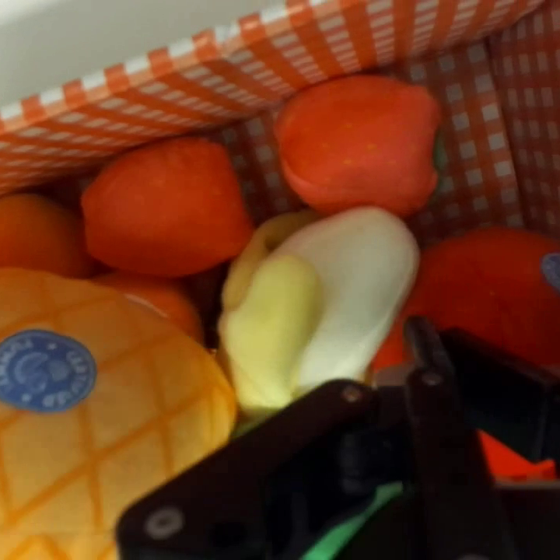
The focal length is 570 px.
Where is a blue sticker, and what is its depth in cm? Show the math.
Pixel: (42, 364)
Endpoints: (33, 410), (49, 331)
Apparent size = √((49 - 33)² + (410 - 331)²) = 81 px
Real size ≈ 2.0 cm
Distance = focal length × real size / apparent size = 570 × 2.0 / 81 = 14.1 cm
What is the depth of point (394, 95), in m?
0.184
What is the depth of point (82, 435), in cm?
13.6
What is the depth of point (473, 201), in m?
0.231
